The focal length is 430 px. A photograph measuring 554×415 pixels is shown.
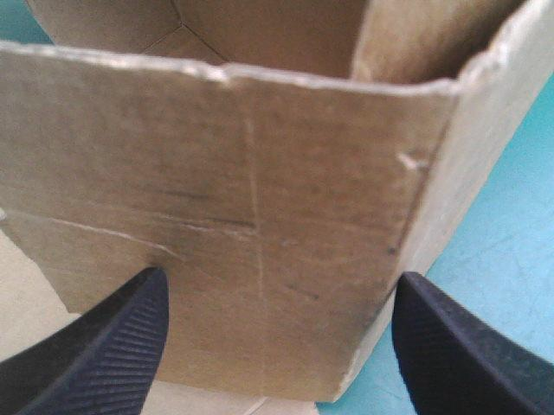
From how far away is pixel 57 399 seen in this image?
64 mm

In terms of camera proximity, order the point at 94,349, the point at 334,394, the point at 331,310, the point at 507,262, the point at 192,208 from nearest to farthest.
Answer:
1. the point at 94,349
2. the point at 192,208
3. the point at 331,310
4. the point at 334,394
5. the point at 507,262

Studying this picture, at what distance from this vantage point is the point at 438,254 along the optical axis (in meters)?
0.24

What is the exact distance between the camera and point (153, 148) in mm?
90

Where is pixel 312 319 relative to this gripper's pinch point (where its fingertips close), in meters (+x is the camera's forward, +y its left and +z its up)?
(0.012, -0.010, -0.009)

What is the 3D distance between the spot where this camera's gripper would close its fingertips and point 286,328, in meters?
0.03

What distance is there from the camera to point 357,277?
11.3cm

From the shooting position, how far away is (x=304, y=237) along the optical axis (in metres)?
0.10

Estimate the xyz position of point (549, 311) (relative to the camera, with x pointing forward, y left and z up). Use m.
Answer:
(0.227, -0.143, -0.065)

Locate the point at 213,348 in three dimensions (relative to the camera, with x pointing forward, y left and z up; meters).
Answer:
(0.166, 0.024, -0.062)

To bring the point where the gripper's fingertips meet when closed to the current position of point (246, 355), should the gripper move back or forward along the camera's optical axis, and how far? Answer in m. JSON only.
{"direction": "forward", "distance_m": 0.044}

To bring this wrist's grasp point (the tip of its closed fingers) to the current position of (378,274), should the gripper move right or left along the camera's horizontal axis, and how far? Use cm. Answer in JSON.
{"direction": "right", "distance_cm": 2.5}

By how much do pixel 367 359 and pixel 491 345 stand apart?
0.506 feet

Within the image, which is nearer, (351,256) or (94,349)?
(94,349)

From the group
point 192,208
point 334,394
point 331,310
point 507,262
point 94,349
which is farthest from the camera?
point 507,262

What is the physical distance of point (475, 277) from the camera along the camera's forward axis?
9.44 inches

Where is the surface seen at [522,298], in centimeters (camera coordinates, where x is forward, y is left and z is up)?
(23.1, -13.2, -6.0)

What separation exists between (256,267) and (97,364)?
0.159 ft

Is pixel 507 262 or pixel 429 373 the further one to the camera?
pixel 507 262

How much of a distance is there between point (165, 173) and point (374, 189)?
4.6 cm

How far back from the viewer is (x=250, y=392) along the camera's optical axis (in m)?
0.20

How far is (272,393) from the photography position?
0.20m

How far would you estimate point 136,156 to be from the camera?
93 millimetres

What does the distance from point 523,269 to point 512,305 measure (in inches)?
0.89

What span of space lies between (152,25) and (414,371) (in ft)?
1.07

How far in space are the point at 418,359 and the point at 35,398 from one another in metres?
0.08

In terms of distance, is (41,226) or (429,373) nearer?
(429,373)
